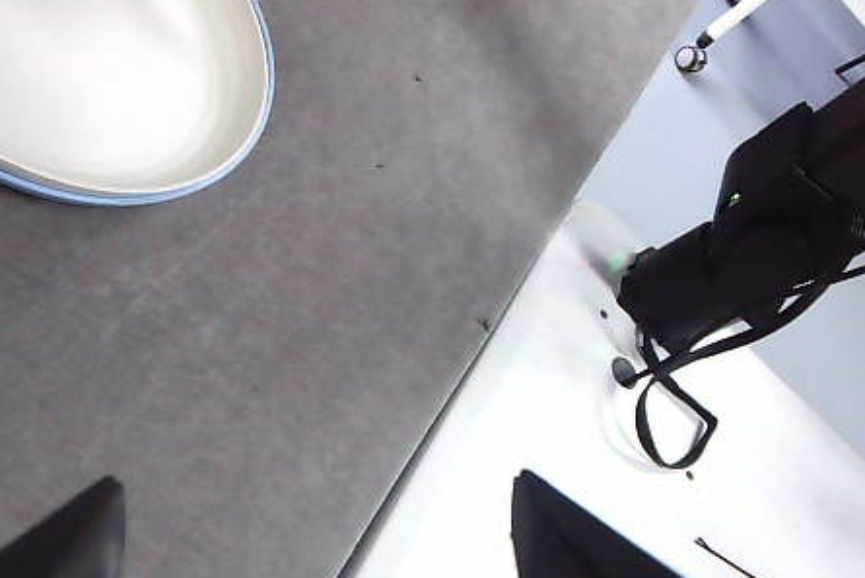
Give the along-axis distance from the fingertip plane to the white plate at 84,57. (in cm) 32.8
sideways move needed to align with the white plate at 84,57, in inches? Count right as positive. -4.5
